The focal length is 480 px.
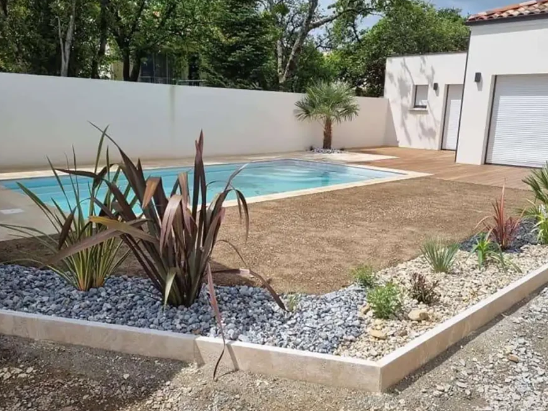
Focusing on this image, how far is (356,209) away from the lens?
315 inches

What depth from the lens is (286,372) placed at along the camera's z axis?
117 inches

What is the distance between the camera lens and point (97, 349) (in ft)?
10.7

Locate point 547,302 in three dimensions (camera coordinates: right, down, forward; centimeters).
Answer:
(250, 89, 433)

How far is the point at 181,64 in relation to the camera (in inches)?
940

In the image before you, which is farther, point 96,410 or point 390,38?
point 390,38

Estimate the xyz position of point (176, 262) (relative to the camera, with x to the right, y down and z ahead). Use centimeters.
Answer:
(-70, 41, 343)

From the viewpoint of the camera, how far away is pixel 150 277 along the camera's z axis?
366 cm

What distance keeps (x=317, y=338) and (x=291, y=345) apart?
0.21 meters

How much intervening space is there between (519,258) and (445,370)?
2.71 m

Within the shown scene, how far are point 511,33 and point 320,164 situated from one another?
6.60 meters

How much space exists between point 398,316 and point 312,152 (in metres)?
14.2

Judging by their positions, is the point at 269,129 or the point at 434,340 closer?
the point at 434,340

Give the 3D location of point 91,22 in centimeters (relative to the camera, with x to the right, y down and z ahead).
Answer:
(-672, -670, 1772)

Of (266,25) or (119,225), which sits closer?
(119,225)

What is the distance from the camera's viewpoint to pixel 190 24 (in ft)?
71.1

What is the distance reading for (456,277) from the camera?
181 inches

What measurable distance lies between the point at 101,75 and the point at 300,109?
899cm

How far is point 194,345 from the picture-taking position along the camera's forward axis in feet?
10.2

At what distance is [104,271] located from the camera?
392cm

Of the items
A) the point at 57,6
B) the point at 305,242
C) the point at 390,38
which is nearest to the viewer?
the point at 305,242

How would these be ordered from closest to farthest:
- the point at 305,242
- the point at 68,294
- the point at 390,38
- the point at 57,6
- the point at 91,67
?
the point at 68,294 → the point at 305,242 → the point at 57,6 → the point at 91,67 → the point at 390,38

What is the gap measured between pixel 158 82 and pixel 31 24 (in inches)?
364
